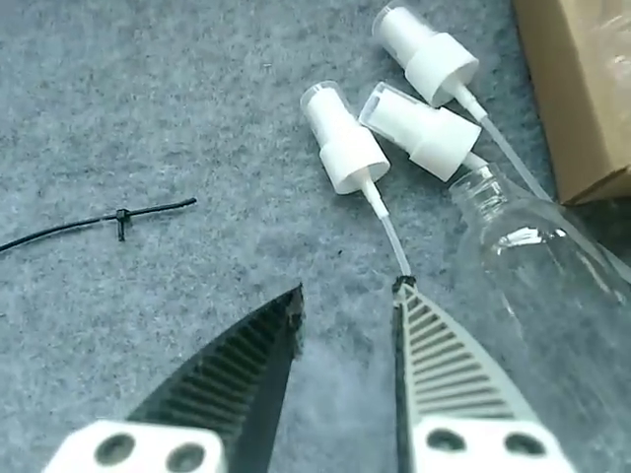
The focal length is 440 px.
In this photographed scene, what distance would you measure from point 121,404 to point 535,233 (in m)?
0.17

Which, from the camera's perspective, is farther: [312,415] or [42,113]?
[42,113]

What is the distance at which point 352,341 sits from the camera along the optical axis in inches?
6.82

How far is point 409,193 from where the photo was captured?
7.03 inches

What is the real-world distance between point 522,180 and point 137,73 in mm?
176

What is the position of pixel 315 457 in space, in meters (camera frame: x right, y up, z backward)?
(0.001, -0.084, -0.170)

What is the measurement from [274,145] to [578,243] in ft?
0.40

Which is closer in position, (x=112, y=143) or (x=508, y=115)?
(x=508, y=115)

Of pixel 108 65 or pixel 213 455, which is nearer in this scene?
pixel 213 455

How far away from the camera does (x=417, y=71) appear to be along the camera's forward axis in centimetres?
16.7

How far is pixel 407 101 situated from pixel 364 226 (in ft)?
0.17

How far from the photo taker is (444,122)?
159mm

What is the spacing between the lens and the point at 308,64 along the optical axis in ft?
0.64

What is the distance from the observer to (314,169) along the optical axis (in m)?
0.19

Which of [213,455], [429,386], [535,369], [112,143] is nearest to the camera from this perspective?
[213,455]

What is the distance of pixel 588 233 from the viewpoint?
0.16 m

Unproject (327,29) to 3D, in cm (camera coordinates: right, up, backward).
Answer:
(0.6, 9.1, -19.6)

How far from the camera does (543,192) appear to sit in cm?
15.9

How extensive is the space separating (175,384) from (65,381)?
13.3 centimetres

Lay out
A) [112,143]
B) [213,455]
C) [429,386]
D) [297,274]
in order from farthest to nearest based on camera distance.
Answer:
[112,143], [297,274], [429,386], [213,455]

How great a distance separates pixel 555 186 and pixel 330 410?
0.12 m

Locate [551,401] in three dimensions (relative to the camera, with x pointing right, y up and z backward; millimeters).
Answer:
(81, -57, -153)

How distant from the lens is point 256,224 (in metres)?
0.19
